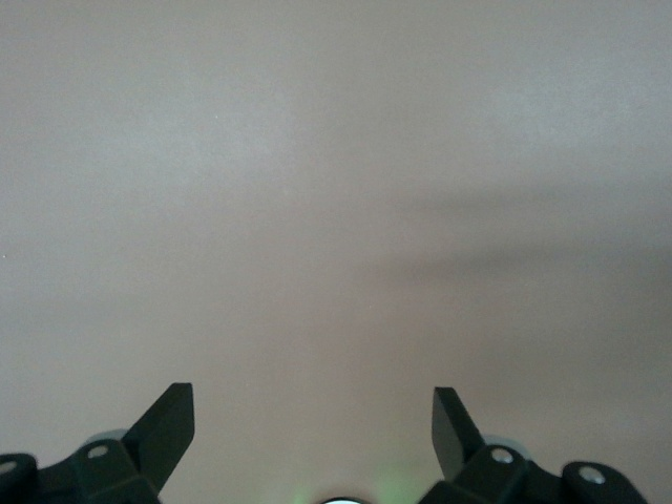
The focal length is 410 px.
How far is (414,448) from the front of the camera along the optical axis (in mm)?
660

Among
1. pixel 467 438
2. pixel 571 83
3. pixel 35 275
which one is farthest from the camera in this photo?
pixel 35 275

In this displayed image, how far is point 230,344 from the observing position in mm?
626

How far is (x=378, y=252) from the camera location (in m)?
0.596

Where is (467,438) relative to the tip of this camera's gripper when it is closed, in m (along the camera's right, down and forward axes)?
(0.047, -0.010, -0.048)

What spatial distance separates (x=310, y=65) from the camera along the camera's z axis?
0.545m

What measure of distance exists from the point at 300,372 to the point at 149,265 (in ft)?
0.917

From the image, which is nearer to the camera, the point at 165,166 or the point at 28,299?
the point at 165,166

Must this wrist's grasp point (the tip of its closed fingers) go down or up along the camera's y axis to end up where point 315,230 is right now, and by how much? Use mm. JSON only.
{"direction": "up", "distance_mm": 100}

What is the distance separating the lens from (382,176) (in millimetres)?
574

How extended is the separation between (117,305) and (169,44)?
1.250 ft

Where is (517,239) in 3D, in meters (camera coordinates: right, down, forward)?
(0.259, -0.024, 0.591)

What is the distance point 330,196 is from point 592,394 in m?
0.517

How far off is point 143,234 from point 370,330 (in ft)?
1.194

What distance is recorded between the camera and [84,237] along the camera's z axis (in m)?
0.593

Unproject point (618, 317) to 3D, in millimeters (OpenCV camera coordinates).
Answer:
(426, 93, 614)

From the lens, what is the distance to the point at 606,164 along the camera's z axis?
569mm

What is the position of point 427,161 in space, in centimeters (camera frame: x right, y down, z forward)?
(12.4, -13.4, 57.0)

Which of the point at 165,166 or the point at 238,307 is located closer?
the point at 165,166

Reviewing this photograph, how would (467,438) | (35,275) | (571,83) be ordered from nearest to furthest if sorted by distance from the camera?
(467,438), (571,83), (35,275)

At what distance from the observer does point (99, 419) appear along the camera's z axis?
652mm

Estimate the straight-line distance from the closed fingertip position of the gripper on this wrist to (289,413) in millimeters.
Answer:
524

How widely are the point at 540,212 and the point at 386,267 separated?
0.767ft

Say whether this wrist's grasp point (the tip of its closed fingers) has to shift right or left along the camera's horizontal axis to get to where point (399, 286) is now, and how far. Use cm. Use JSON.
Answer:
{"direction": "right", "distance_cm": 10.0}

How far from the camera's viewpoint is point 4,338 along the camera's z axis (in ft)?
2.050

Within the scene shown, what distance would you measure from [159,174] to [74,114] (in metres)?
0.139

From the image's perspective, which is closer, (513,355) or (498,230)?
(498,230)
